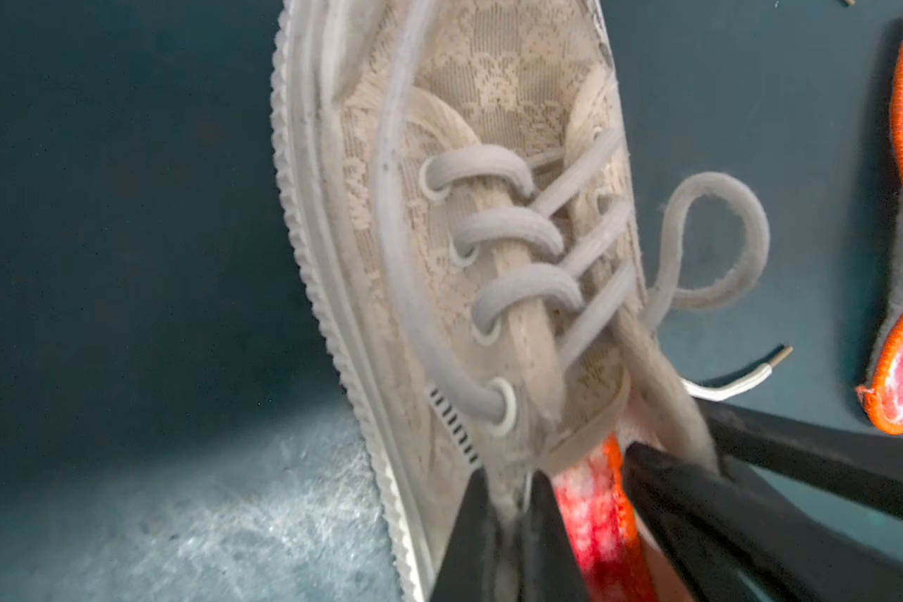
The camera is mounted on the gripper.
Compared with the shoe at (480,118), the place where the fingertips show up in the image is lower.
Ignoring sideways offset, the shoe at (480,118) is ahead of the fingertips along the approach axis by 0.051 metres.
